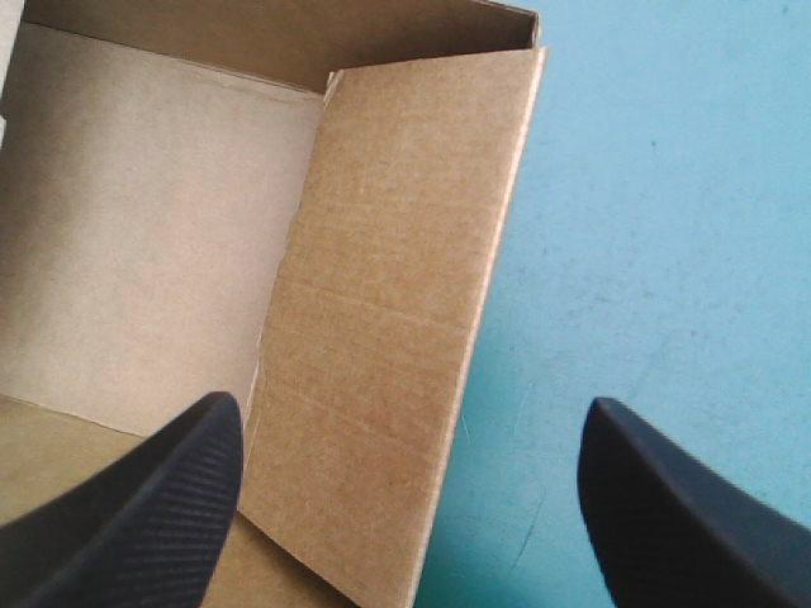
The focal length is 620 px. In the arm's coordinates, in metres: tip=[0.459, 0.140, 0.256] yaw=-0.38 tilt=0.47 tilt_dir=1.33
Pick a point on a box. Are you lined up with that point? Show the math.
Box: pixel (255, 190)
Where the gripper would land: (428, 380)
Gap right in the picture: about -0.086 m
Gap up in the picture: about 0.088 m
Picture right, in the arm's axes = (cos(yaw), sin(yaw)) = (cos(-0.38), sin(-0.38)) = (0.929, -0.371)
Picture up, in the arm's axes = (-sin(yaw), cos(yaw)) = (0.371, 0.929)
Move = gap right * picture right + gap up * picture up = -0.086 * (0.929, -0.371) + 0.088 * (0.371, 0.929) = (-0.047, 0.114) m
Target = tip + move = (0.459, 0.140) + (-0.047, 0.114) = (0.412, 0.254) m
Distance to move = sqrt((-0.047)^2 + 0.114^2) = 0.123 m
Lined up (within 0.02 m)? 0.123 >= 0.02, so no
